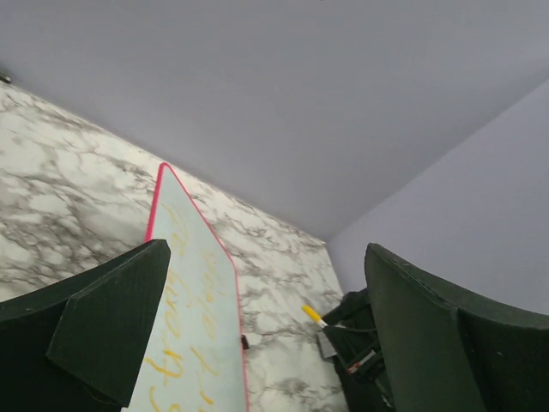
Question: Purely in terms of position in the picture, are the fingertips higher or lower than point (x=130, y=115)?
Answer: lower

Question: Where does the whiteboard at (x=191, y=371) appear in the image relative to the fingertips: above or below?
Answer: below

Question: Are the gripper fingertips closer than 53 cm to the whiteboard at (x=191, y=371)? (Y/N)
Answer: Y

